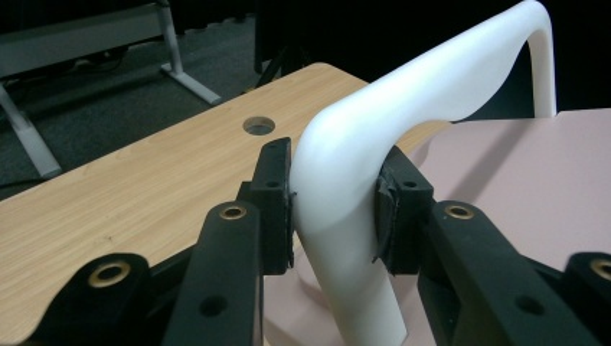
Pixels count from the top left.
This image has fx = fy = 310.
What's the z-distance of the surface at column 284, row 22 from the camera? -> 1405 mm
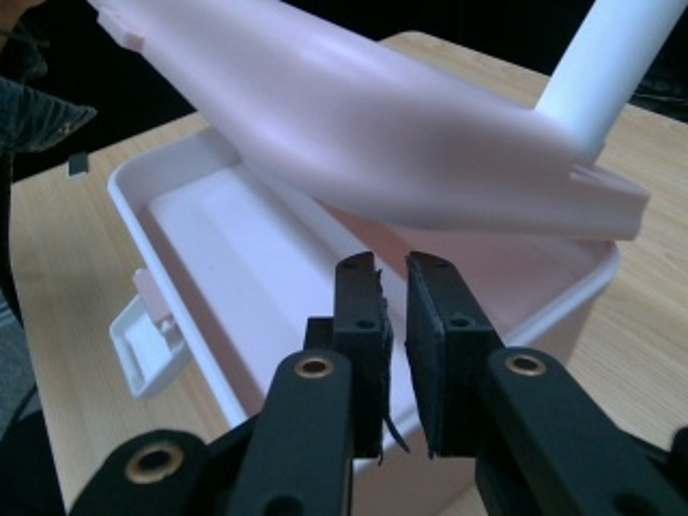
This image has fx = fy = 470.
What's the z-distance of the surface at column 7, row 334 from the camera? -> 1291 mm
